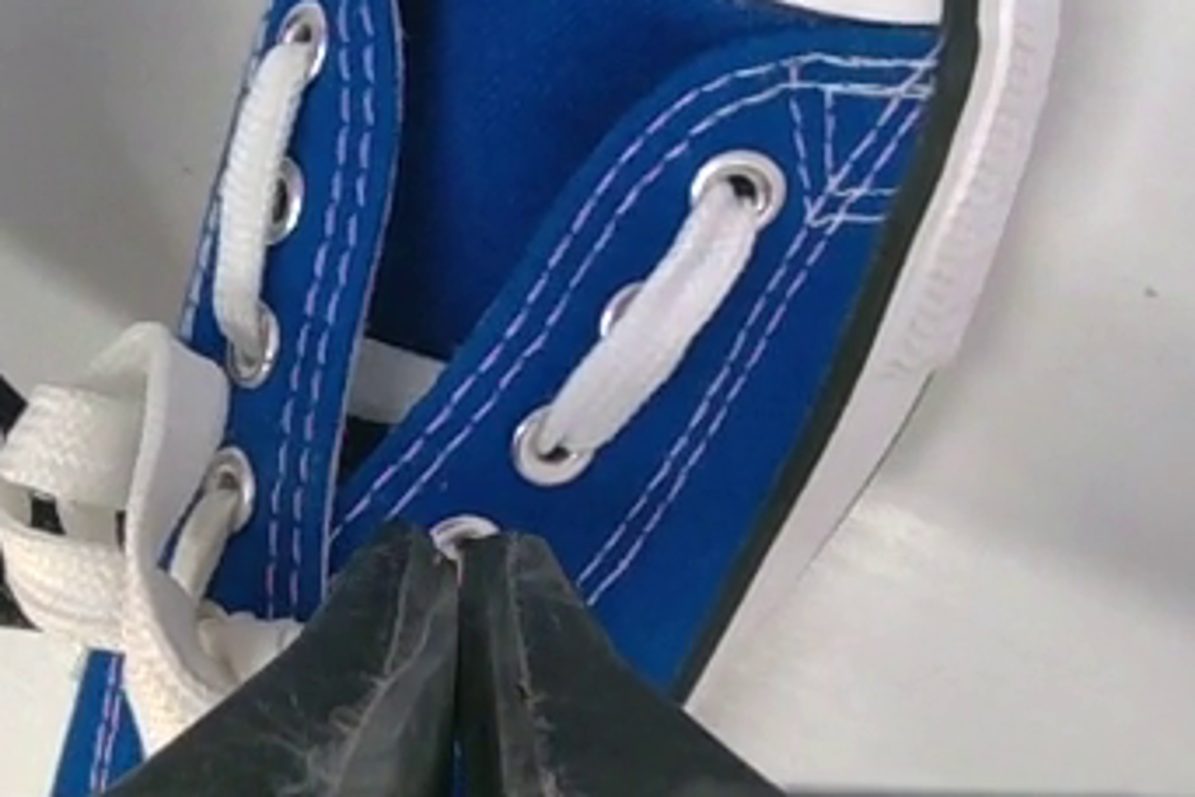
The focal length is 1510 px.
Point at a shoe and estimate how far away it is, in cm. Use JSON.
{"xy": [655, 61], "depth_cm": 15.4}
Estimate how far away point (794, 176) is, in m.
0.156
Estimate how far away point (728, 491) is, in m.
0.173
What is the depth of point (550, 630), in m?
0.113
